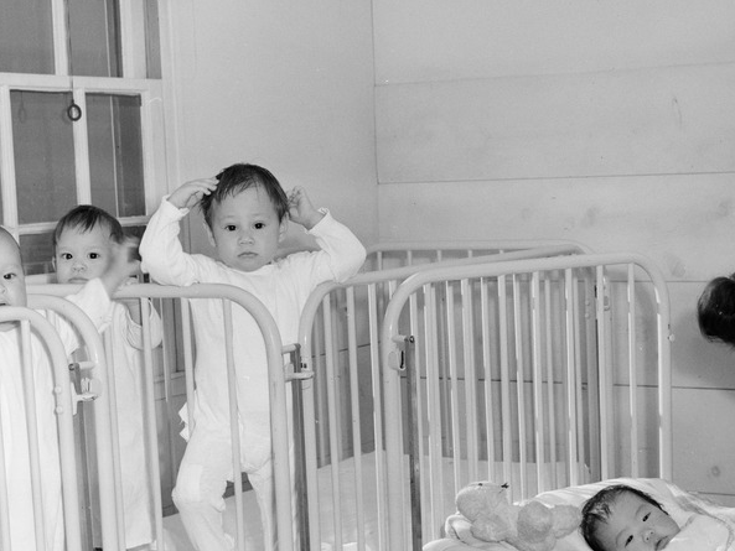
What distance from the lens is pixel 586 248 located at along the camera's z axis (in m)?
3.30

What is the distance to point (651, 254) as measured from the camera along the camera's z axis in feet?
10.7

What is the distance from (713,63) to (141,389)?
5.09 feet

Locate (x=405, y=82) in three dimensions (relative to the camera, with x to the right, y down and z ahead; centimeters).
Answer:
(10, -52, 365)

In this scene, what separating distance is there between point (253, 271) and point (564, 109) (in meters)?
1.09

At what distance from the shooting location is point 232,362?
227cm

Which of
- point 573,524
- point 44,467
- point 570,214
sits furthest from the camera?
point 570,214

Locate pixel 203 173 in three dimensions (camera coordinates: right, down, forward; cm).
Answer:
(-36, -23, 306)

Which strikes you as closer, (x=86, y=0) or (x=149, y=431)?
(x=149, y=431)

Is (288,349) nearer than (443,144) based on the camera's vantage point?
Yes

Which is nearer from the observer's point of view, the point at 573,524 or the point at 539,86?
the point at 573,524

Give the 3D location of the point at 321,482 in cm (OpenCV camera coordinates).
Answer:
(-10, 46, 303)

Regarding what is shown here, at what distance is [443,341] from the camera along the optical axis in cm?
356

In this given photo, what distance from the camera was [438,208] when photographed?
3.61 meters

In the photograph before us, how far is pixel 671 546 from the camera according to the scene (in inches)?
89.4

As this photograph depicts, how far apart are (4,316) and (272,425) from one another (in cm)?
54

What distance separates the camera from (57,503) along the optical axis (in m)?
2.02

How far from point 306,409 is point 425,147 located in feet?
4.85

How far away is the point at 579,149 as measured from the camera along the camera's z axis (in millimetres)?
3372

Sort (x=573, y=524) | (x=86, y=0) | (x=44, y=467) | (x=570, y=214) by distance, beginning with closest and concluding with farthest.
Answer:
(x=44, y=467)
(x=573, y=524)
(x=86, y=0)
(x=570, y=214)

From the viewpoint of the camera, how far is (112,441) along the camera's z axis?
2221 millimetres

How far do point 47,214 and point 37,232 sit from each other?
0.16ft

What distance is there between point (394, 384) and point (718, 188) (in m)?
1.27
